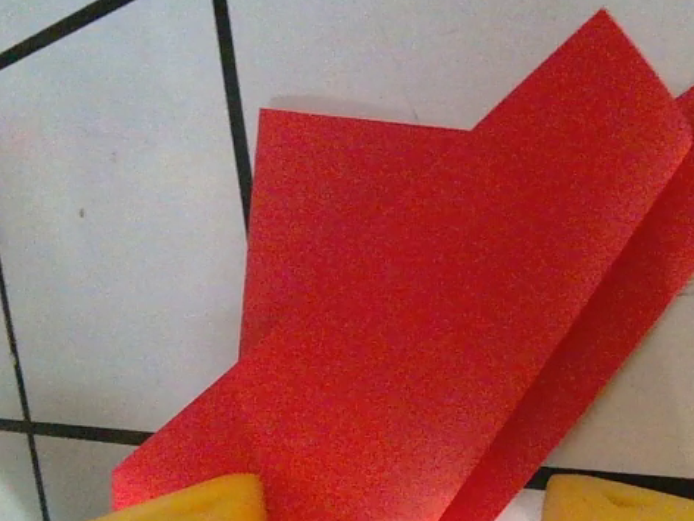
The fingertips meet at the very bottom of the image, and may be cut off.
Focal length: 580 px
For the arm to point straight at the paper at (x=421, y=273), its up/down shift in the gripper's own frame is 3.7 centimetres up.
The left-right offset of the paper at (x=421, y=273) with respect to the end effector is 0.2 centimetres to the right.
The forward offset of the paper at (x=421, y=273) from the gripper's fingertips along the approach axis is 0.8 centimetres.
